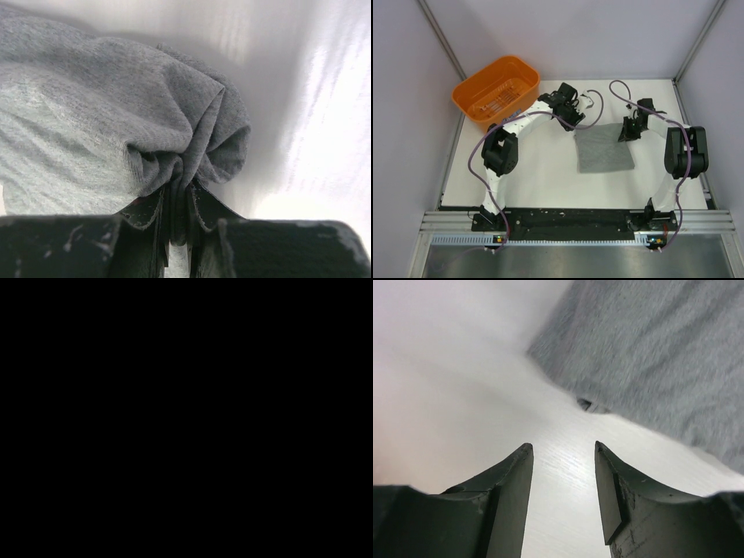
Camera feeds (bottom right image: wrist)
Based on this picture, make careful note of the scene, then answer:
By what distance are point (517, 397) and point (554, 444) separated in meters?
0.06

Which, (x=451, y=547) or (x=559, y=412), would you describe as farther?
(x=559, y=412)

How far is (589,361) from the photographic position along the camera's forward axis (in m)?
0.21

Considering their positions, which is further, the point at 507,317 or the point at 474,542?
the point at 507,317

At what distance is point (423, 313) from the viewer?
201 mm

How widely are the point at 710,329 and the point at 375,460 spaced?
367 millimetres

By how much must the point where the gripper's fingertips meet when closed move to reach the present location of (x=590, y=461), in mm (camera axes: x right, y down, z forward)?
(29, 26, 90)

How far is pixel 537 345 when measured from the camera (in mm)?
204

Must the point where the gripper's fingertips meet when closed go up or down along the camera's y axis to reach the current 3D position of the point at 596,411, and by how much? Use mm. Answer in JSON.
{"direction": "up", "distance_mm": 27}

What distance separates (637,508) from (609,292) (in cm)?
18.2

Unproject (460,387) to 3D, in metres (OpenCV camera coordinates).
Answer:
(-0.099, -0.031, 0.221)

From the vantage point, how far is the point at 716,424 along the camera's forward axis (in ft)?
0.71

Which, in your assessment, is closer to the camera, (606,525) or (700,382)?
(606,525)

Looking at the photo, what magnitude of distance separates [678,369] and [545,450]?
14.8 cm

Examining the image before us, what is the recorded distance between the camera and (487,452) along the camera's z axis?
0.24 metres

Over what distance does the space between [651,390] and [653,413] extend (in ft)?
0.07

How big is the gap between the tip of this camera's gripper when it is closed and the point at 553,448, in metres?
0.09

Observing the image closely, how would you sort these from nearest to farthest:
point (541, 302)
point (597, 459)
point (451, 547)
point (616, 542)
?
point (451, 547), point (616, 542), point (597, 459), point (541, 302)

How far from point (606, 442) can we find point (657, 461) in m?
0.06

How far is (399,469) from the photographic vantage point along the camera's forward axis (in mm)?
257

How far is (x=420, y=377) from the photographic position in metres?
0.22

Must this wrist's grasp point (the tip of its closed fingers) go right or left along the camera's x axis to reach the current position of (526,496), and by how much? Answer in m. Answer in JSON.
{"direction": "left", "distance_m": 0.021}

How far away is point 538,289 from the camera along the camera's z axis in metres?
0.19

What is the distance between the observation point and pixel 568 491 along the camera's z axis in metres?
0.25

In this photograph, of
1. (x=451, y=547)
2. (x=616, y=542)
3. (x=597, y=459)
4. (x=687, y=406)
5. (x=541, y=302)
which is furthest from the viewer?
(x=687, y=406)

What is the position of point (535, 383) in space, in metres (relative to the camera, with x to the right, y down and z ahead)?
(-0.025, -0.034, 0.216)

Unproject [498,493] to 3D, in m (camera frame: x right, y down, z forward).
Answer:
(-0.021, 0.024, 0.074)
